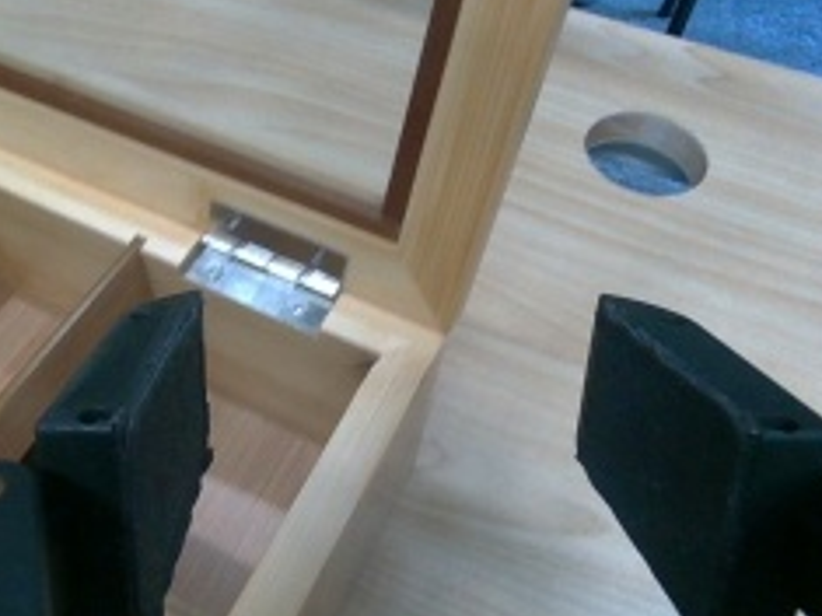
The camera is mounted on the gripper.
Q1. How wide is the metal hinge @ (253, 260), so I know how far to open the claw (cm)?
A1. 2 cm

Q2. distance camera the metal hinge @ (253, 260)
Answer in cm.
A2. Around 19 cm.

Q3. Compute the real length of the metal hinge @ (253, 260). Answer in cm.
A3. It measures roughly 4 cm.

